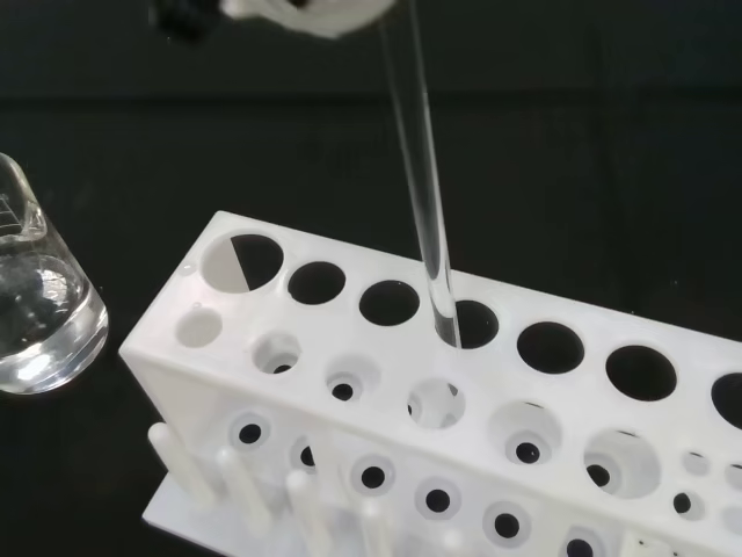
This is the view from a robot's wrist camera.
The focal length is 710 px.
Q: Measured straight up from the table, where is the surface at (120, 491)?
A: 0.0 inches
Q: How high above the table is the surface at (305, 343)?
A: 3.4 inches
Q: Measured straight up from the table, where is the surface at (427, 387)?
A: 3.3 inches
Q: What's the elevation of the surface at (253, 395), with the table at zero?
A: 3.4 inches
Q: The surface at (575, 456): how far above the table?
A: 3.5 inches
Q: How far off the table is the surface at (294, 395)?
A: 3.4 inches
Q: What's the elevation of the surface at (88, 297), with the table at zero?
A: 1.0 inches
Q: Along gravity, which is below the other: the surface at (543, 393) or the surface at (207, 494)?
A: The surface at (207, 494)
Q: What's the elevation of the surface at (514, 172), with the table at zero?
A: 0.0 inches
